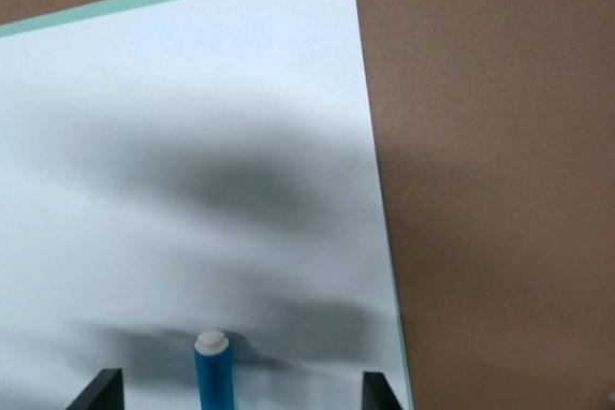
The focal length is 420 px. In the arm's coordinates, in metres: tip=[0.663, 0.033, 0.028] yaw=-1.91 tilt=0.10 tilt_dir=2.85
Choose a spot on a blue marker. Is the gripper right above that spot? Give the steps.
Blue marker: at (213, 350)
Where the gripper would land: (249, 347)
Error right in the picture ~ -0.016 m
Error up in the picture ~ 0.005 m
Picture right, in the arm's axes = (cos(yaw), sin(yaw)) = (cos(-1.91), sin(-1.91)) = (-0.333, -0.943)
Picture up, in the arm's axes = (-sin(yaw), cos(yaw)) = (0.943, -0.333)
Move = error right * picture right + error up * picture up = -0.016 * (-0.333, -0.943) + 0.005 * (0.943, -0.333) = (0.010, 0.013) m
Goal = tip + move = (0.663, 0.033) + (0.010, 0.013) = (0.673, 0.046) m
Distance to move = sqrt(0.010**2 + 0.013**2) = 0.016 m
Lined up (within 0.02 m)? 0.016 < 0.02, so yes
